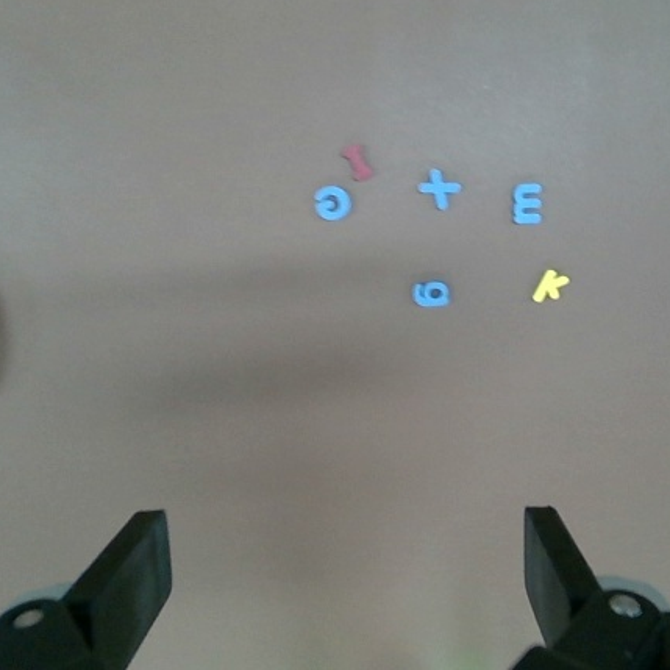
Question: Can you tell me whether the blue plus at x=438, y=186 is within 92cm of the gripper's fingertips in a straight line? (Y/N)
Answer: Y

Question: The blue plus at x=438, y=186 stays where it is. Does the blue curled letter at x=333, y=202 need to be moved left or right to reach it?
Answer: Right

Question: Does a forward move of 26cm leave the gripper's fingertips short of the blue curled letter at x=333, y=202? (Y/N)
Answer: Y

